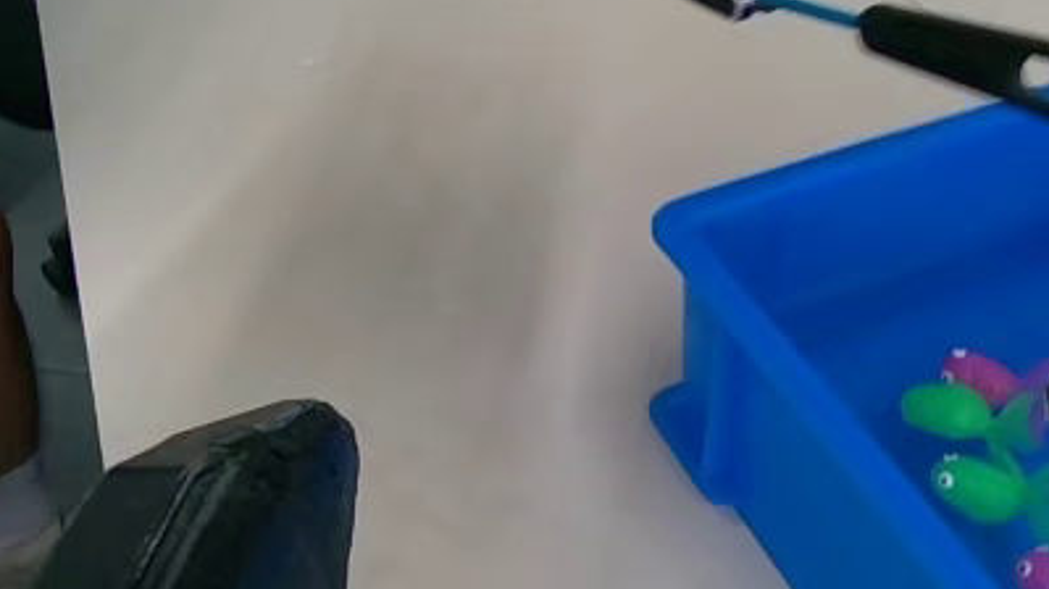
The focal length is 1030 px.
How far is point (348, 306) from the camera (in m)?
0.347
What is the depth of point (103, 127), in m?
0.412
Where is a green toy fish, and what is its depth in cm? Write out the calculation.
Pixel: (947, 411)
Edge pixels: (899, 408), (1037, 429)
Span in pixels = √((1037 − 899)² + (429 − 408)²) = 140 px
Real span ≈ 3.7 cm
Distance = focal length × real span / span in pixels = 1030 × 3.7 / 140 = 27.2 cm
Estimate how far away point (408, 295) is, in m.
0.350
